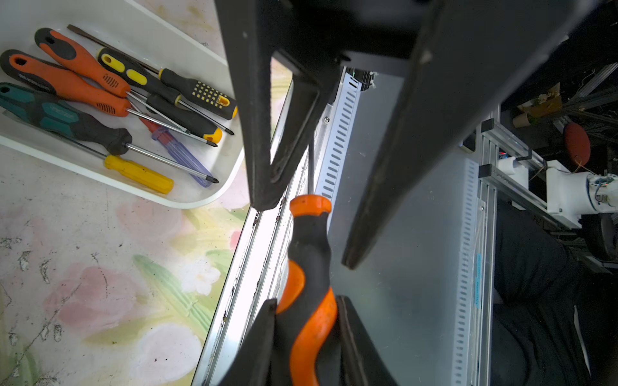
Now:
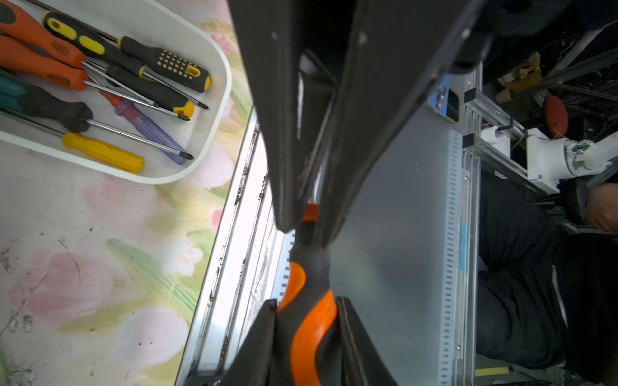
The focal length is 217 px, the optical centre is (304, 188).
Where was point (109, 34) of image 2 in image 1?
[152, 67]
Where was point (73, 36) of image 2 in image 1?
[122, 69]
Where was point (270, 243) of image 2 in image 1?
[284, 267]
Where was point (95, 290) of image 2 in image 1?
[120, 304]
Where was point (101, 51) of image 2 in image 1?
[144, 82]
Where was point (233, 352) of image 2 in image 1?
hidden
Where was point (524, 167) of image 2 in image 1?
[544, 199]
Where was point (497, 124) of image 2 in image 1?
[515, 155]
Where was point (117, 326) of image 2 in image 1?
[136, 340]
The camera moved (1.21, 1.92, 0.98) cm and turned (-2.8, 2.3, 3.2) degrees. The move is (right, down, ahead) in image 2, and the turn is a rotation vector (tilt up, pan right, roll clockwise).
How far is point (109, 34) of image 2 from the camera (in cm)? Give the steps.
In image 1: (152, 67)
Lens distortion: small, but non-square pixels can throw off triangulation
Depth by eye ≈ 24.9 cm
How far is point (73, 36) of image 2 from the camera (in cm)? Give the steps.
In image 1: (122, 69)
Lens distortion: small, but non-square pixels can throw off triangulation
Depth by eye ≈ 21.7 cm
